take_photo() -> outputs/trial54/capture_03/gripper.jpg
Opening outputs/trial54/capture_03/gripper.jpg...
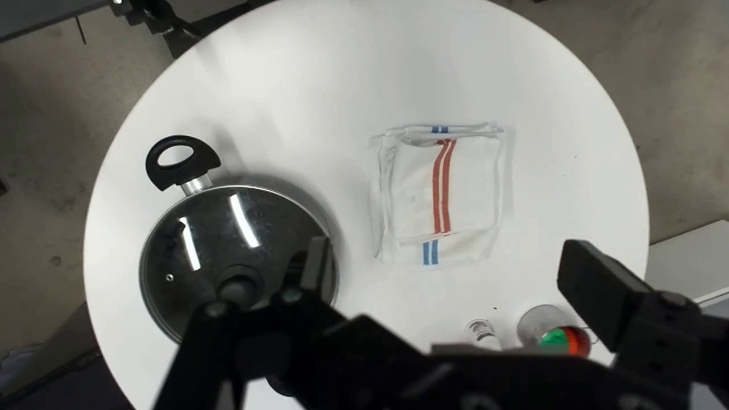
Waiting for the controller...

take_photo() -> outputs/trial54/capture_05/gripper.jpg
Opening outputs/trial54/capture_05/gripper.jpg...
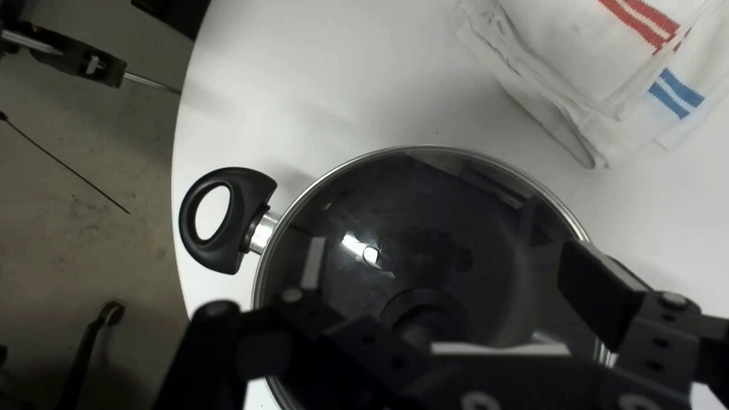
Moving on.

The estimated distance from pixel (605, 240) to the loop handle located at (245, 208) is 32 centimetres.
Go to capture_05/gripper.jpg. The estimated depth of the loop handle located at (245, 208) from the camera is 30 centimetres.
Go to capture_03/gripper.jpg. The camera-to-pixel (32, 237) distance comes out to 129 centimetres.
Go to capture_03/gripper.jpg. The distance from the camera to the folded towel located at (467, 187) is 59 centimetres.
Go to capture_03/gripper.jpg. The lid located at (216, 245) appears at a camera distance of 52 centimetres.
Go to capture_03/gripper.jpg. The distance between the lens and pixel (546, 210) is 65 centimetres.
